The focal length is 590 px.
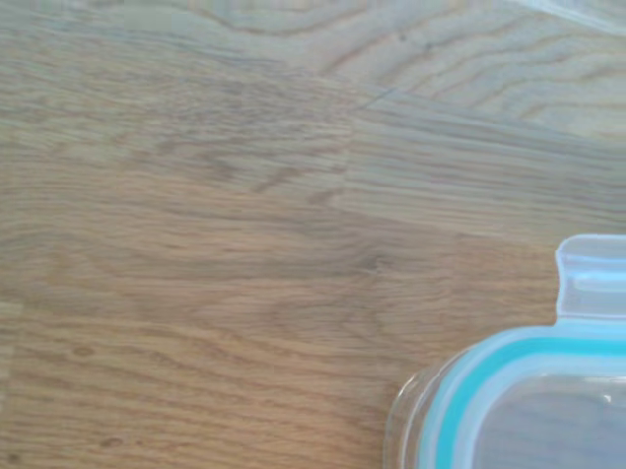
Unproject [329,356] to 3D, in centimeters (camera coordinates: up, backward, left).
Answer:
(-4.5, -21.6, -0.6)

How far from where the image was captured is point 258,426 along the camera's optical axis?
20.7cm

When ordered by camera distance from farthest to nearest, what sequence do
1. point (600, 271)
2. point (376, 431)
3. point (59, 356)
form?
1. point (600, 271)
2. point (376, 431)
3. point (59, 356)

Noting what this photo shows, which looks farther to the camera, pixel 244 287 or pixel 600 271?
pixel 600 271

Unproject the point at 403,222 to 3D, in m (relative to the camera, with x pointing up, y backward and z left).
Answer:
(0.005, -0.229, -0.035)

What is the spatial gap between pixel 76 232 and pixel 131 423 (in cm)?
6.6

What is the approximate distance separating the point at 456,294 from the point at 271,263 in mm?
75

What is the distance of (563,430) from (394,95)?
0.15m

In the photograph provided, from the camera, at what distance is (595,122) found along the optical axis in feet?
0.84

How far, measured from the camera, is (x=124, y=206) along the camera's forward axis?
20.3 centimetres

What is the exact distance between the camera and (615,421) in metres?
0.24

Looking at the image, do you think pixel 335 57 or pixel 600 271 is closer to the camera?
pixel 335 57

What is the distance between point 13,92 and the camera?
0.20 meters

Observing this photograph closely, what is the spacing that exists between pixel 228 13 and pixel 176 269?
9.6 cm

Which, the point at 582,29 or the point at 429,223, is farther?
the point at 582,29

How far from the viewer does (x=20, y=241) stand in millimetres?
194

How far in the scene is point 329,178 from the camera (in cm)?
22.3

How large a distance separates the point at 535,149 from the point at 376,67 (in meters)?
0.08

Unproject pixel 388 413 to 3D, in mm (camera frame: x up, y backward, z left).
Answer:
(-67, -220, -28)

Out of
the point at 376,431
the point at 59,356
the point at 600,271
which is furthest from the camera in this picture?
the point at 600,271

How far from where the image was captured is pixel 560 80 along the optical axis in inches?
10.04

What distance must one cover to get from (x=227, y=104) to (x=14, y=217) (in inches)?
3.16

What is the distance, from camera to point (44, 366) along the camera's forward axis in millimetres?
192
